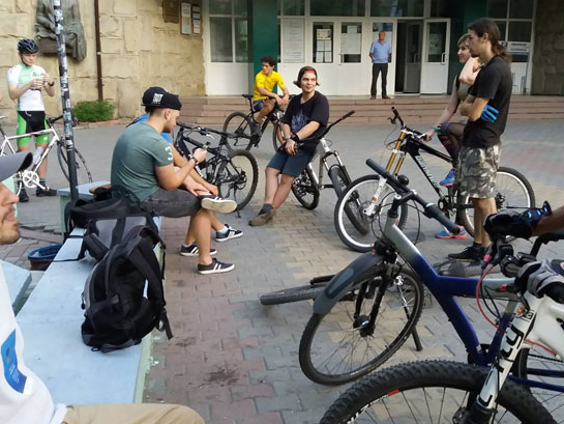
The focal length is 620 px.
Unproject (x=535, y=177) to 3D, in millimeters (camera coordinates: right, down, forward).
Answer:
(3922, -528, 9413)

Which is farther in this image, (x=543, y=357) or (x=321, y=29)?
(x=321, y=29)

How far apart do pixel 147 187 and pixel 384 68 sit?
50.1 ft

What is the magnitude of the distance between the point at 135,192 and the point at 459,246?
317 cm

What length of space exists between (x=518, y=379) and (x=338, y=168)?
176 inches

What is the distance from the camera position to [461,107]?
5.49 m

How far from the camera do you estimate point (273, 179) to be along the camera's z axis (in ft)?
22.8

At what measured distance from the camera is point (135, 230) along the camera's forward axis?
375 centimetres

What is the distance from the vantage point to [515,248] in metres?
5.84

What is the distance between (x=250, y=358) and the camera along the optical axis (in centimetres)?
380

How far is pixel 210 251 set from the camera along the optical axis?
5522 millimetres

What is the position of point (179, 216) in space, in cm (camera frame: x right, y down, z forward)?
(-89, 4, 539)

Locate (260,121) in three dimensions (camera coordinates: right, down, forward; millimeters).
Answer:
(-409, -1704, 11675)

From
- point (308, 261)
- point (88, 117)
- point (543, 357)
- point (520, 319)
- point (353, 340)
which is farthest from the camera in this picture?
point (88, 117)

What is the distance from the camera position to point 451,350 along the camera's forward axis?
12.6ft

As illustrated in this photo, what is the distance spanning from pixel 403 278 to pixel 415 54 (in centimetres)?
1920

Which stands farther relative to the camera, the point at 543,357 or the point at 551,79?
the point at 551,79

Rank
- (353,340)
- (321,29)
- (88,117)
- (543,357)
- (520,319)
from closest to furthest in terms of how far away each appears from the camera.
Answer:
(520,319) → (543,357) → (353,340) → (88,117) → (321,29)

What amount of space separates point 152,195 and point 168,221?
204cm

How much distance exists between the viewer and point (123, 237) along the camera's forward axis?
3852 millimetres

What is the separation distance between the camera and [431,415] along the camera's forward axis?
2282 mm

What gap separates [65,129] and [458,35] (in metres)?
17.3
